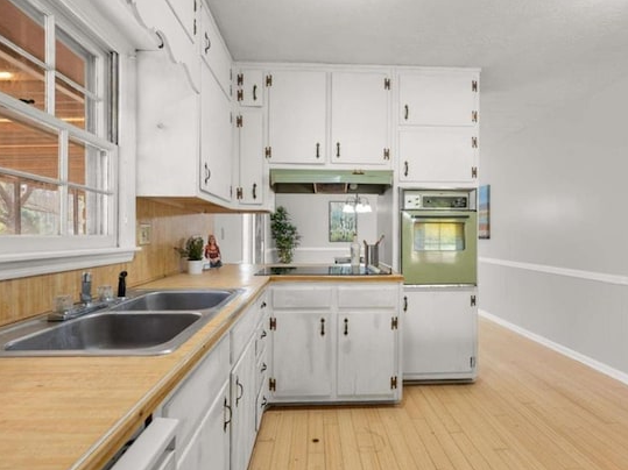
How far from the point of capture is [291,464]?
6.56ft

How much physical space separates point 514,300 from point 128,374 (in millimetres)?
4722

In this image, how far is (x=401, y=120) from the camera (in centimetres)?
302

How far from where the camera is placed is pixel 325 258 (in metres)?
6.55

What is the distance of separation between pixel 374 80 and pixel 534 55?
119 centimetres

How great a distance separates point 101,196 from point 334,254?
16.0 feet

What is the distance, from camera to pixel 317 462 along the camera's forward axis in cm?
201

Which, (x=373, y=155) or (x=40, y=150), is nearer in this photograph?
(x=40, y=150)

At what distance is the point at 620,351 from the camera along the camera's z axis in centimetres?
307

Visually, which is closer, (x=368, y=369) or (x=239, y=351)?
(x=239, y=351)

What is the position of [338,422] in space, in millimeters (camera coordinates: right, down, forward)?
(158, 1190, 2427)

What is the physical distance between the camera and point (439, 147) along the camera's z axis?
9.90 ft

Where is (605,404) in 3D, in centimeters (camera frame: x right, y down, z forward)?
(206, 120, 262)

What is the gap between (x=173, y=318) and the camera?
1468 mm

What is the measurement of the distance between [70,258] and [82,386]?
91cm

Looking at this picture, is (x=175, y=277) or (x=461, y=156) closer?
(x=175, y=277)

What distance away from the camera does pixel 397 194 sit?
3.02m

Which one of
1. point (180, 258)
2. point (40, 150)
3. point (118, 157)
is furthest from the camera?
point (180, 258)

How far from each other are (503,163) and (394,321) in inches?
133

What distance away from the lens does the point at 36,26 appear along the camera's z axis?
1.48 metres

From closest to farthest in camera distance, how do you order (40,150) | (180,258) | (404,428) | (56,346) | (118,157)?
1. (56,346)
2. (40,150)
3. (118,157)
4. (404,428)
5. (180,258)

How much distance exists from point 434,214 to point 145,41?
218 cm

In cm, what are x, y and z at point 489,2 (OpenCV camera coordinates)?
(103, -136, 221)
